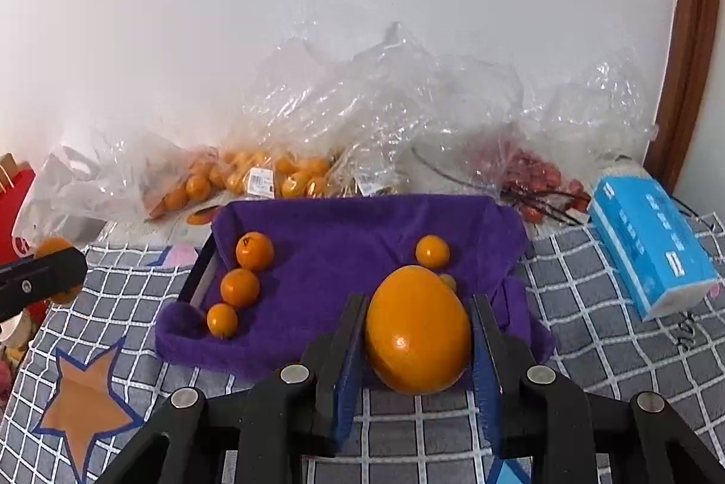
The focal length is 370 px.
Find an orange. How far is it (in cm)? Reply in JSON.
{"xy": [416, 323], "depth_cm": 9.8}
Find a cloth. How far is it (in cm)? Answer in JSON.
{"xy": [416, 462], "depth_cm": 22.9}
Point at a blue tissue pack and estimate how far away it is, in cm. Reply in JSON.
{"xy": [668, 272], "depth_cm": 27.6}
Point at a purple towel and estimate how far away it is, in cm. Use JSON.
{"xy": [336, 247], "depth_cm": 40.1}
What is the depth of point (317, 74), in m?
0.43
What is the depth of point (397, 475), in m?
0.22
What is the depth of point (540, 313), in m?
0.33
